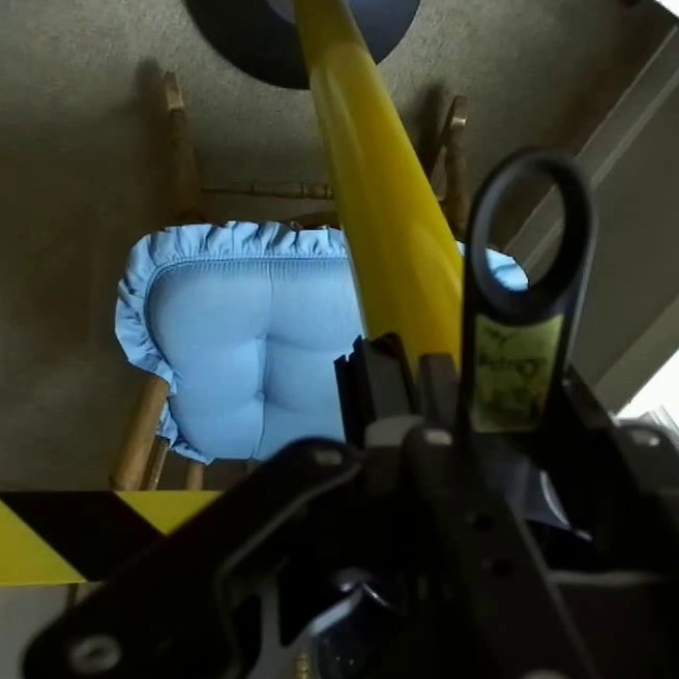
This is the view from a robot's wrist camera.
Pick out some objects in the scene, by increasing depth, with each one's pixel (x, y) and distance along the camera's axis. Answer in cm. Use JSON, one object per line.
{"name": "wooden chair", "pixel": [140, 466], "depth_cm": 82.9}
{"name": "blue chair cushion", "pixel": [246, 324], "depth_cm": 90.8}

